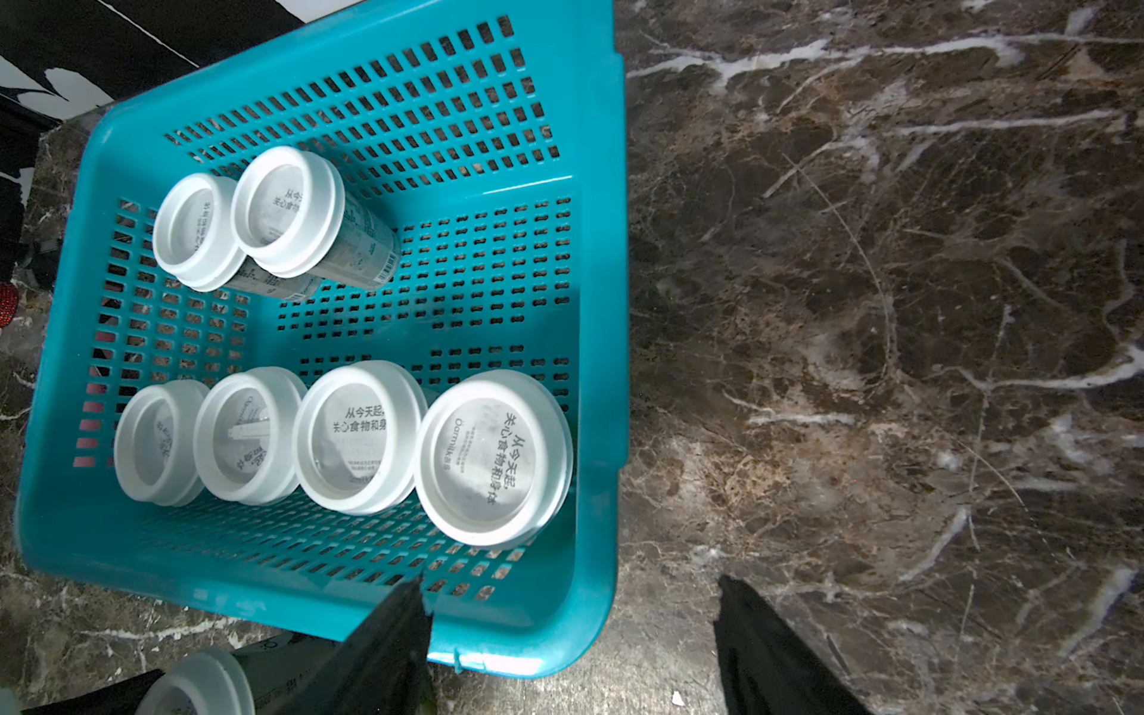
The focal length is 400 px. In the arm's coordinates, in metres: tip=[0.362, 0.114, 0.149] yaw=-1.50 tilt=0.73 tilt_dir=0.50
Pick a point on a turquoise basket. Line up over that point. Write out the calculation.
Turquoise basket: at (459, 105)
Where the gripper would land: (603, 562)
Gap right in the image: about -0.095 m
Gap up in the image: about 0.212 m
Image right, in the arm's axes = (cos(yaw), sin(yaw)) = (cos(-1.50), sin(-1.50)) = (0.071, -0.997)
Image up, in the arm's axes = (-sin(yaw), cos(yaw)) = (0.997, 0.071)
Move = gap right * image right + gap up * image up = -0.095 * (0.071, -0.997) + 0.212 * (0.997, 0.071) = (0.205, 0.110) m
Goal = tip + move = (0.362, 0.114) + (0.205, 0.110) = (0.567, 0.224) m
Distance to move = sqrt(0.205^2 + 0.110^2) = 0.233 m
Lined up before moving (within 0.02 m)? 0.233 >= 0.02, so no
